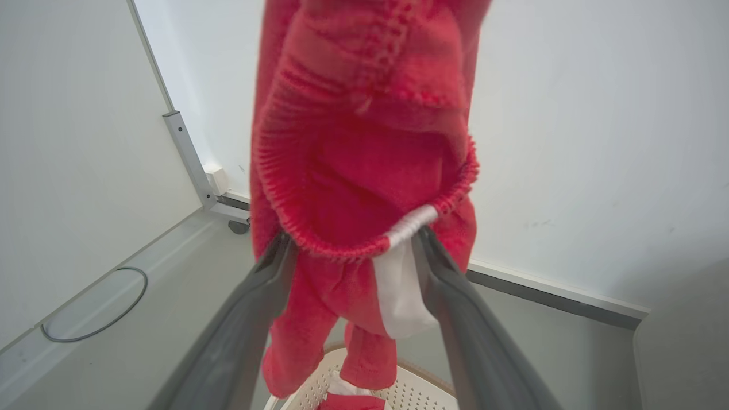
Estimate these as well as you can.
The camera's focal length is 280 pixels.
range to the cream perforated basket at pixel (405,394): 42 centimetres.
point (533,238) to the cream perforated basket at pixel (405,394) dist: 37 centimetres.
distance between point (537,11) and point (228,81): 67 centimetres.
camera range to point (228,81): 71 centimetres.
